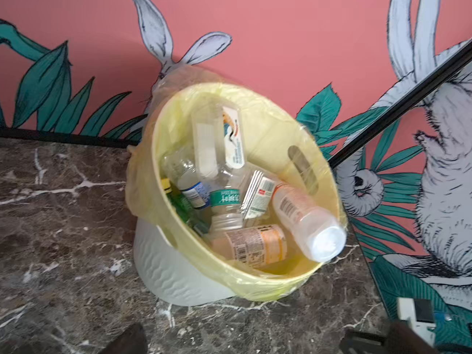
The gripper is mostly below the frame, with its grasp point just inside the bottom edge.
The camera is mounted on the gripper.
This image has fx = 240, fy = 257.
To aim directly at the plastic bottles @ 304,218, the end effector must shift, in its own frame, down.
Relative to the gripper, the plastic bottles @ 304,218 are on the right.
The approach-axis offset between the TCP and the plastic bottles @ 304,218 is 18.7 centimetres.
